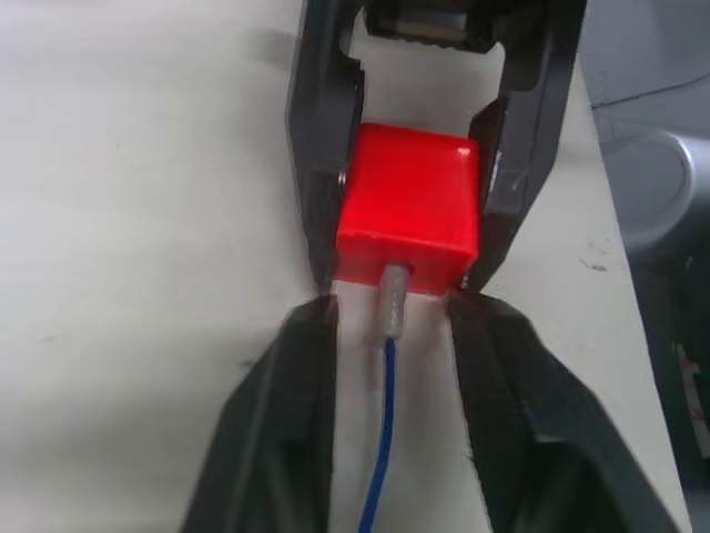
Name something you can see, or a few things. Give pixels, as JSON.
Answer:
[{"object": "lace", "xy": [384, 445]}]

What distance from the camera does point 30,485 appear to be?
0.090m

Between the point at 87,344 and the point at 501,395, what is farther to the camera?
the point at 87,344

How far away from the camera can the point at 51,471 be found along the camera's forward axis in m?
0.091

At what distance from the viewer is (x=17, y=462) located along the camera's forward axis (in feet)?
0.298

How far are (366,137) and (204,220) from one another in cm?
4.9

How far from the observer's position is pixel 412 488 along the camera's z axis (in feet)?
0.300

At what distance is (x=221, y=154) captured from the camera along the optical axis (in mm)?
123

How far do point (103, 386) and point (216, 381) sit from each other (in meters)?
0.025

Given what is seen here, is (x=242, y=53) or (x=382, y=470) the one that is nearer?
(x=382, y=470)

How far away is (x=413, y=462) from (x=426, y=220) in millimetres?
52

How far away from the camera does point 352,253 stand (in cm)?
9.9

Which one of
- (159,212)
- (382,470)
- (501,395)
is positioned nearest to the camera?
(501,395)

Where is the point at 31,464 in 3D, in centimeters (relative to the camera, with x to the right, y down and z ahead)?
(-6.8, 4.2, 9.1)

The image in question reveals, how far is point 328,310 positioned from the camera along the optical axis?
0.084 meters

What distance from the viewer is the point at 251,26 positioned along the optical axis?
14.4cm

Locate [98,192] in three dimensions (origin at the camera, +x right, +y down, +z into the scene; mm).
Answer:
(-68, -19, 116)

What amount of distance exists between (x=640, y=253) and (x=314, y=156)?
28.7 centimetres
